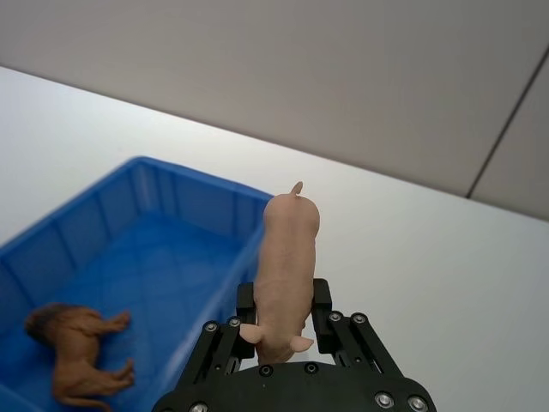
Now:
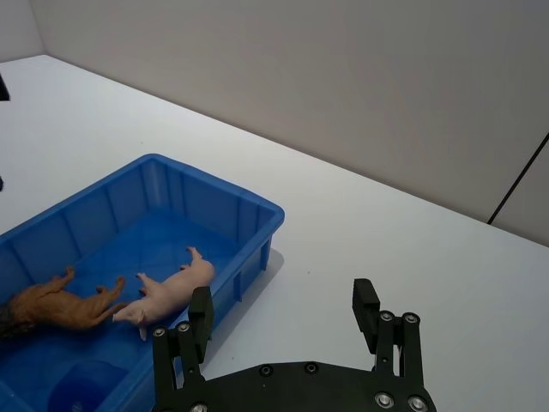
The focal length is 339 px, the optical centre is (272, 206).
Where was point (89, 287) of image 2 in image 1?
[89, 298]
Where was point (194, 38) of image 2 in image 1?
[166, 40]
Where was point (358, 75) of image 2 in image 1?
[335, 66]
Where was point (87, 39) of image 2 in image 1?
[49, 48]
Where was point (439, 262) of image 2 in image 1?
[430, 239]
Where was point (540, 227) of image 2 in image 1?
[516, 197]
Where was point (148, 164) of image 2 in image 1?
[137, 167]
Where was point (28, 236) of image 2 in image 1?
[22, 250]
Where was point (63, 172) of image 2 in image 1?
[42, 186]
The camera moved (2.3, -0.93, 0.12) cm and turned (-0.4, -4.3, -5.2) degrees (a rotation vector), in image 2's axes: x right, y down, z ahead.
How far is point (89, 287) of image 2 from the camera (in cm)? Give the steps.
In image 1: (89, 298)
Lens distortion: small
Corrected for the turn = (89, 298) rotated by (0.4, 4.3, 5.2) degrees = (114, 277)
Shift in x = 114 - 89 = 25 px
Pixels from centre = 114 - 272 = -158 px
Depth = (focal length × move right - pixels from centre × move ahead) / shift = (339 × 2.3 - (-158) × 0.12) / 25 = (779.7 - (-18.96)) / 25 = 798.66 / 25 = 31.9 cm
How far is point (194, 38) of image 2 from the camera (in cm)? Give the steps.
In image 1: (166, 40)
Lens distortion: small
Corrected for the turn = (166, 40) rotated by (0.4, 4.3, 5.2) degrees = (208, 33)
Shift in x = 208 - 194 = 14 px
Pixels from centre = 208 - 272 = -64 px
Depth = (focal length × move right - pixels from centre × move ahead) / shift = (339 × 2.3 - (-64) × 0.12) / 14 = (779.7 - (-7.68)) / 14 = 787.38 / 14 = 56.2 cm
